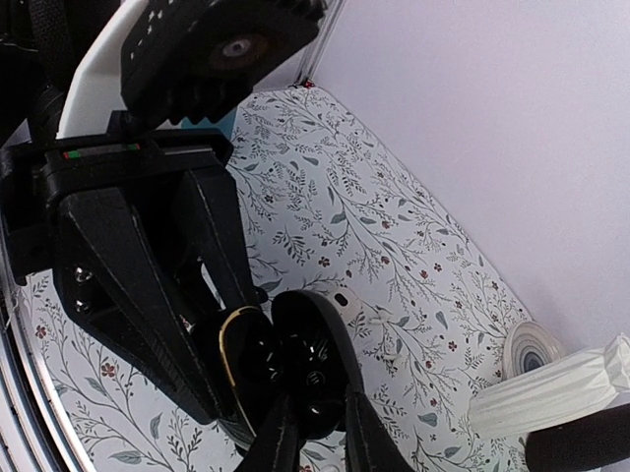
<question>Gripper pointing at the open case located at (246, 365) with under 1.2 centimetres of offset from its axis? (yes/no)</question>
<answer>no</answer>
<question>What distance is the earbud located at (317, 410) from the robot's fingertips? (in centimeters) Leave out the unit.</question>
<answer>0.7</answer>
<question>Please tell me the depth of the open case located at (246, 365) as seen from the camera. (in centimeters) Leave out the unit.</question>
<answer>9.0</answer>
